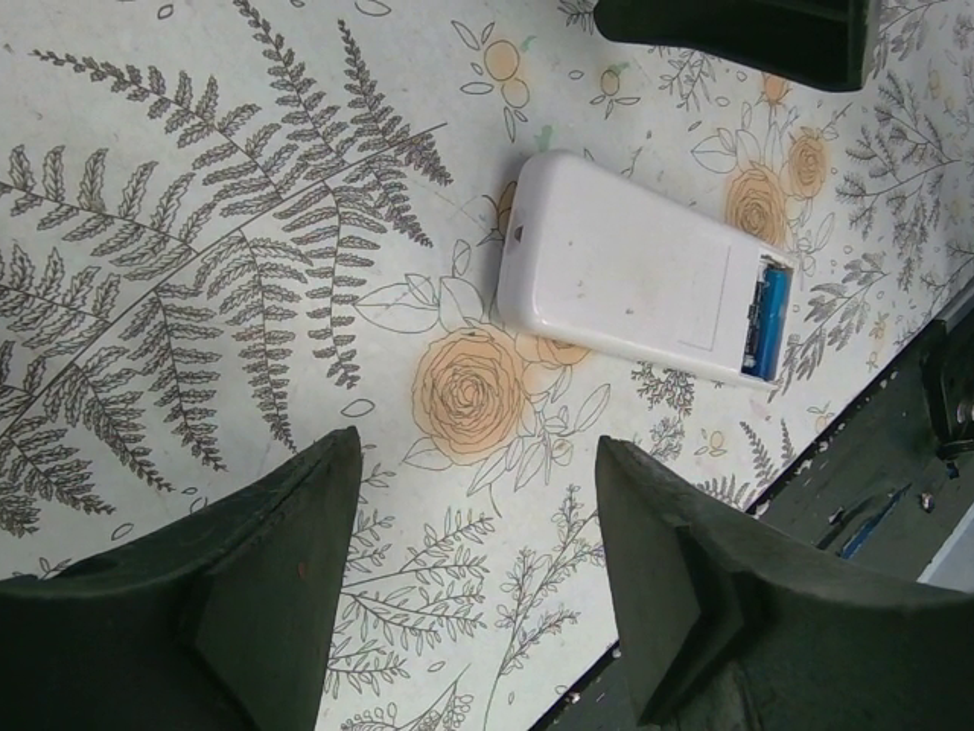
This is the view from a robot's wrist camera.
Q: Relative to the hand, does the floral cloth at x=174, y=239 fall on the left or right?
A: Left.
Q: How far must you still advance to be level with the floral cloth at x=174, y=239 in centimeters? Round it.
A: ~4 centimeters.
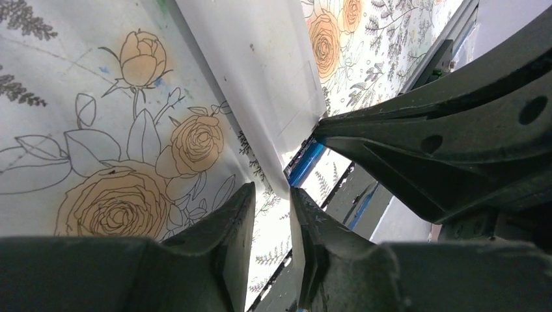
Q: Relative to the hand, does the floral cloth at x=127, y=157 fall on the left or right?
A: Left.
